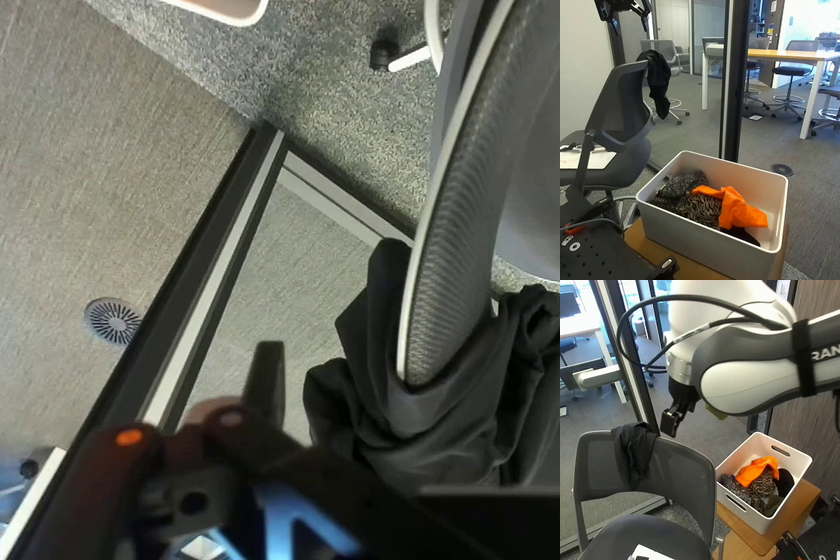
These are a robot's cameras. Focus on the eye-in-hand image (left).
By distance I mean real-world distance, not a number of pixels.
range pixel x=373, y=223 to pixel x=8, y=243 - 3.9 feet
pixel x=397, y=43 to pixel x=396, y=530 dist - 4.5 feet
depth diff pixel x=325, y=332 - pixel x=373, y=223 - 1.0 feet
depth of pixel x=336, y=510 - 0.3 feet
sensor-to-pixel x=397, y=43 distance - 4.2 feet
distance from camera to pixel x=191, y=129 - 5.1 feet
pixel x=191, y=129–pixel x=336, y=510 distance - 5.1 feet
